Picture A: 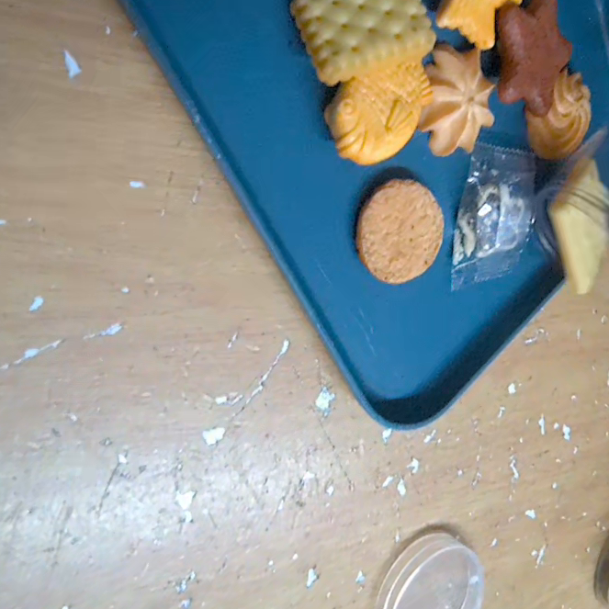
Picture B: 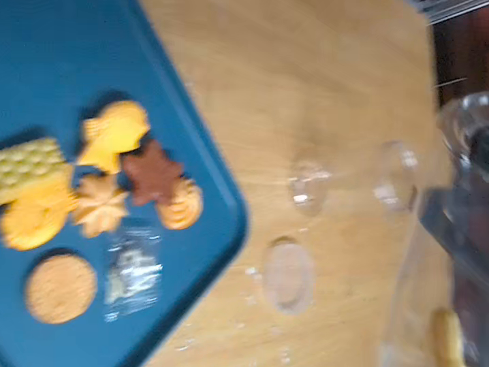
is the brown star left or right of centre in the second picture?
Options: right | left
left
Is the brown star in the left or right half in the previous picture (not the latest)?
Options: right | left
right
